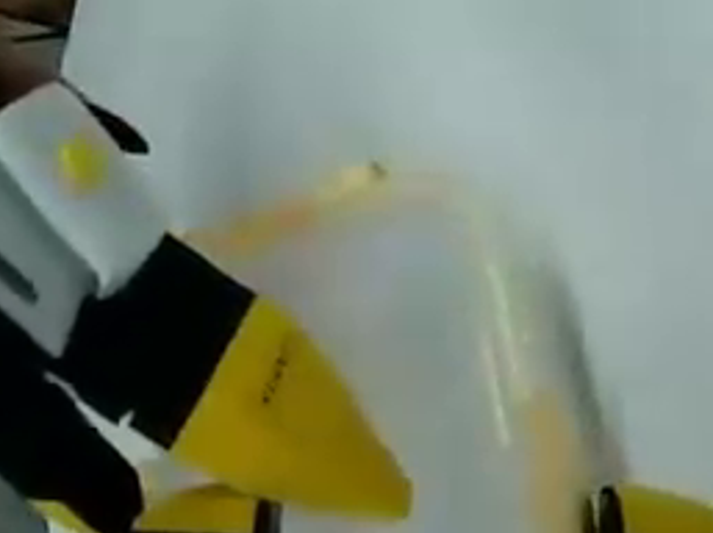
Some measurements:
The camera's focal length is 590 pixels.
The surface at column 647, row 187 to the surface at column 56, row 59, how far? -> About 42.3 centimetres.
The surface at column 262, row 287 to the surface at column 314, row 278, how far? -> About 2.6 centimetres.
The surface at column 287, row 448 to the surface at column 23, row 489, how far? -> About 8.7 centimetres.
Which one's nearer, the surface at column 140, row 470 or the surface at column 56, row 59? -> The surface at column 140, row 470.
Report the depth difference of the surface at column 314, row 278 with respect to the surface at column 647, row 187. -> About 5.7 centimetres.
